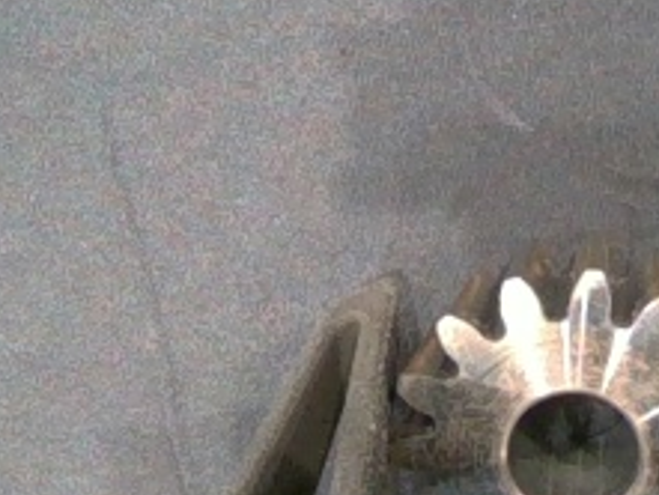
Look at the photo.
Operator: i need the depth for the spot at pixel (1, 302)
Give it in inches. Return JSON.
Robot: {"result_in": 5.8}
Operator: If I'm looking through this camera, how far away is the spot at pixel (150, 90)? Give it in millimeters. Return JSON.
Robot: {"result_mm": 135}
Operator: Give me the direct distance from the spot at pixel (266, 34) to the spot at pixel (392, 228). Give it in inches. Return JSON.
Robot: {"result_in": 1.1}
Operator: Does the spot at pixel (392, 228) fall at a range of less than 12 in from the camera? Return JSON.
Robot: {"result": true}
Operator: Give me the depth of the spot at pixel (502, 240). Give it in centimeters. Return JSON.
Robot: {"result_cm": 12.5}
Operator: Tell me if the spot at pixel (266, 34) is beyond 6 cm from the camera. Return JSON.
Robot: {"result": true}
